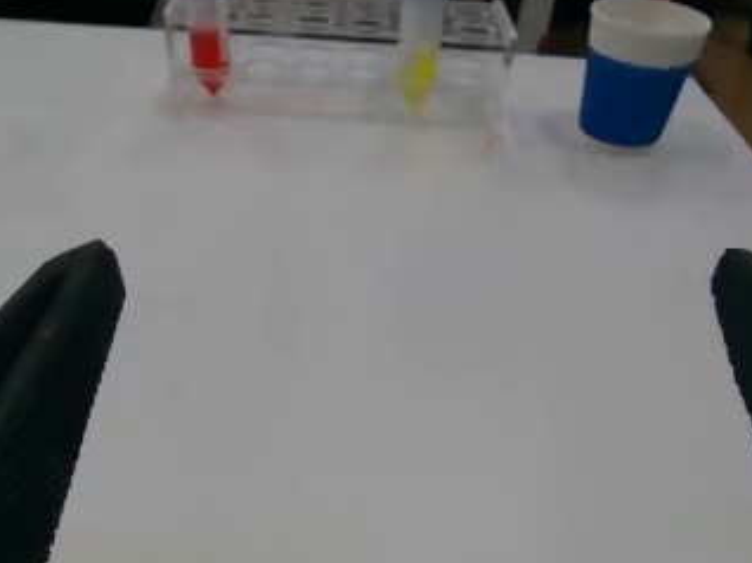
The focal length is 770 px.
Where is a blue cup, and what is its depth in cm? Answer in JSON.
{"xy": [646, 34], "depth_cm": 48.2}
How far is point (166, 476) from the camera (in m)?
0.306
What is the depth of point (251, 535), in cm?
28.7
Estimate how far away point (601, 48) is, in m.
0.510
